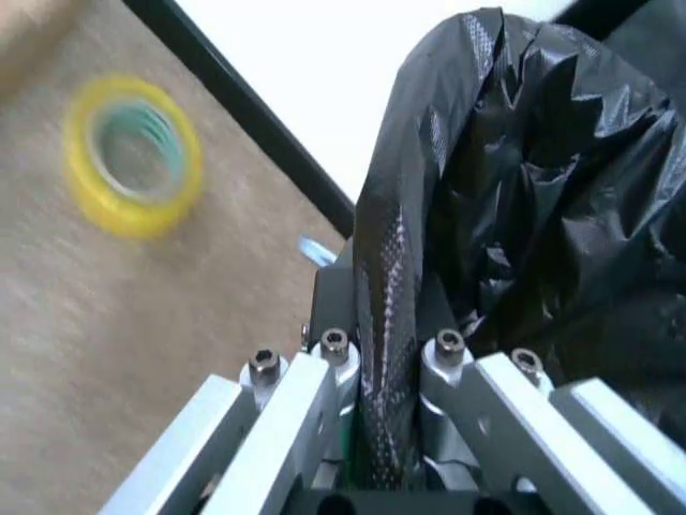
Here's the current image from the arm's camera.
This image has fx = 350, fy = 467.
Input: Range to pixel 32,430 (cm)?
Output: 28.6cm
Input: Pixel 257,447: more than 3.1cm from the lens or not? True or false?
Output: true
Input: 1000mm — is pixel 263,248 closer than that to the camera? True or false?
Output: true
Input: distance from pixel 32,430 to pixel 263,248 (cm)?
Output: 26.2cm
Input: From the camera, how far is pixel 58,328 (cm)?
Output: 31.0cm
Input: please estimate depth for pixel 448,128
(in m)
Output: 0.122m
